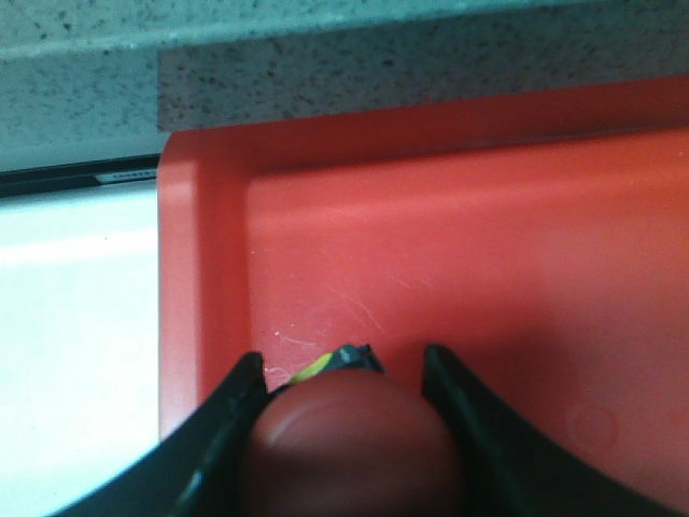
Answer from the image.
the spot at [47, 64] camera range	12.3 cm
depth of the spot at [674, 198]	20.2 cm
depth order the spot at [202, 407] vs the spot at [584, 307] - farther	The spot at [584, 307]
